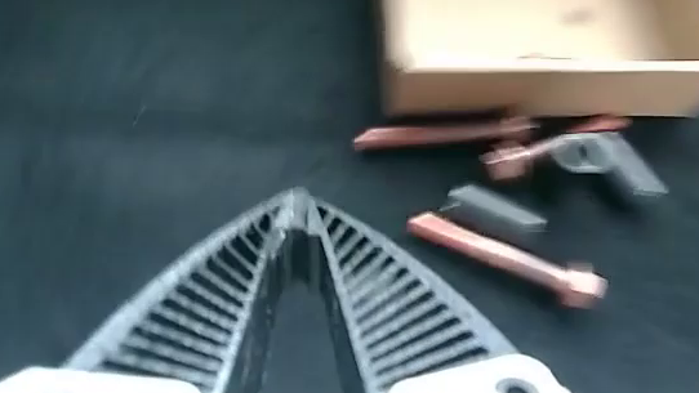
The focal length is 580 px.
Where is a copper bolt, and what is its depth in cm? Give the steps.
Location: (517, 129)
Edge pixels: (354, 138), (533, 128)
Size in pixels = √((533 - 354)² + (138 - 128)²) = 179 px
True size ≈ 8.0 cm
Depth = focal length × true size / size in pixels = 580 × 8.0 / 179 = 25.9 cm
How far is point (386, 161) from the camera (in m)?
0.258
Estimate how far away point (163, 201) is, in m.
0.240
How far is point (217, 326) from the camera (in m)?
0.092
